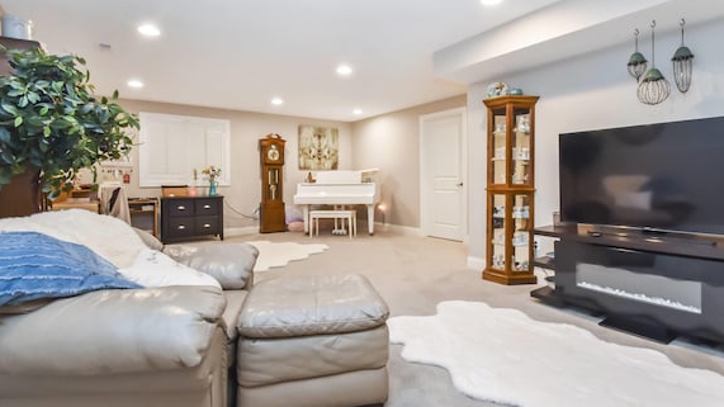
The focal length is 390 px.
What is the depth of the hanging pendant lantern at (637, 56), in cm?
281.1
